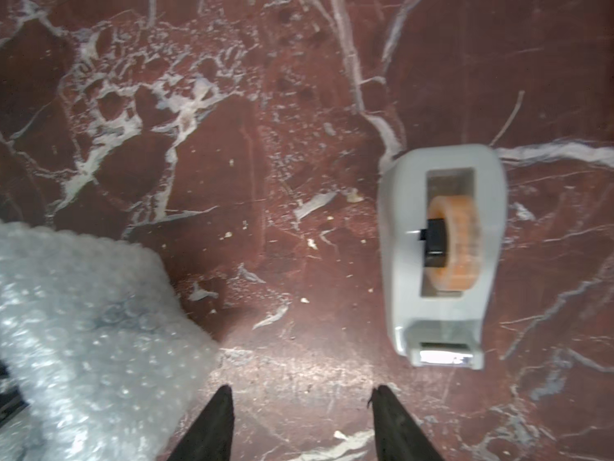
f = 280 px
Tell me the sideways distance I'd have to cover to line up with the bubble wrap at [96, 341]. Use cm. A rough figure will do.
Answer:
10 cm left.
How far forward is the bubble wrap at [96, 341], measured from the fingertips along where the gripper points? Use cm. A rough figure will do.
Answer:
4 cm ahead.
